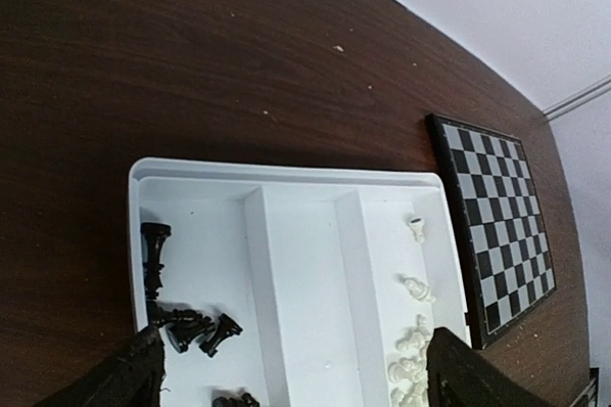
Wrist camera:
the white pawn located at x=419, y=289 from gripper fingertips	231 millimetres
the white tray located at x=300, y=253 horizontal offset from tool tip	Right by 3 millimetres
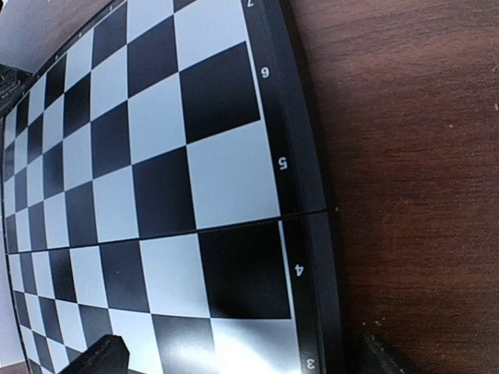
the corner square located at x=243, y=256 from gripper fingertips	35 millimetres
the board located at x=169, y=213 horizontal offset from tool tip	Left by 28 millimetres
